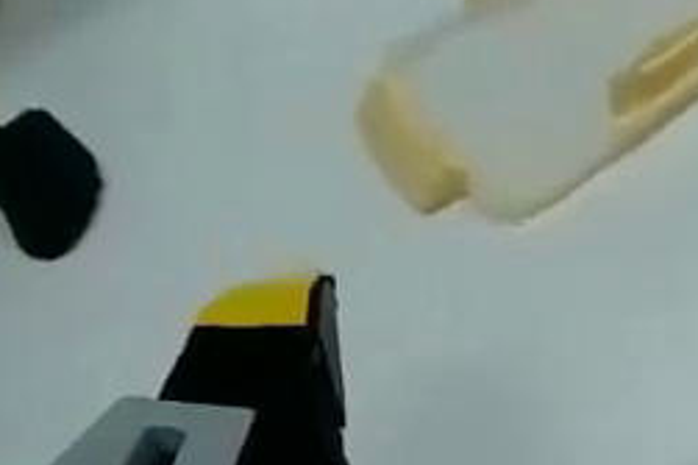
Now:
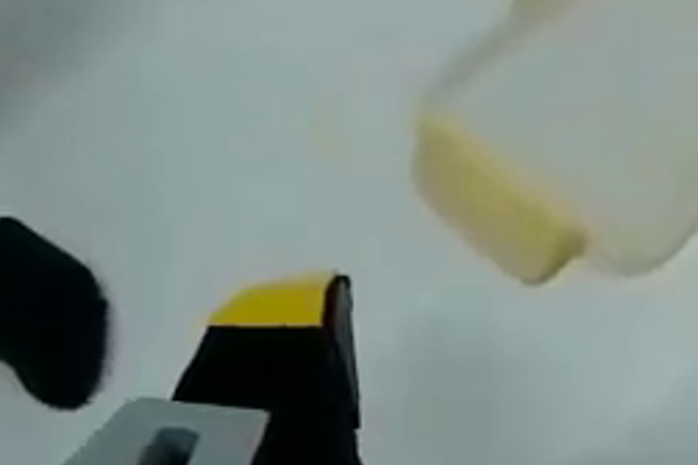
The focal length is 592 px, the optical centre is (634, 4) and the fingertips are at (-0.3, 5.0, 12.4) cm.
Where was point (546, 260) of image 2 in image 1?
[438, 197]
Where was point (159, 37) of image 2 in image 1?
out of view
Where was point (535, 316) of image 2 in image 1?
[420, 239]
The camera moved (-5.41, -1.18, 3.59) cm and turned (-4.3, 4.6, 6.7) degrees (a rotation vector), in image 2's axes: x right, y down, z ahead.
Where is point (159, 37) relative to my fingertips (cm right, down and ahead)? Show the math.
Match in image 1: out of view, so can't triangulate
Depth by eye ≈ 23.4 cm
Right of the camera ≈ -24.7 cm
Down from the camera ≈ 1.7 cm
From the fingertips = (right, down, depth) − fingertips = (-24.7, 1.7, 23.4) − (-0.3, 5.0, 12.4) = (-24.4, -3.3, 11.0) cm
Would the fingertips close on that exact spot? no
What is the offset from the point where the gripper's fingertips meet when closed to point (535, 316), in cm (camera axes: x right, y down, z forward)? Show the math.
Match in image 1: (420, 239)
Lens distortion: too large to triangulate
Depth by eye ≈ 15.4 cm
Right of the camera ≈ -2.9 cm
Down from the camera ≈ 9.1 cm
From the fingertips = (right, down, depth) − fingertips = (-2.9, 9.1, 15.4) − (-0.3, 5.0, 12.4) = (-2.6, 4.1, 3.0) cm
Would the fingertips close on that exact spot? no
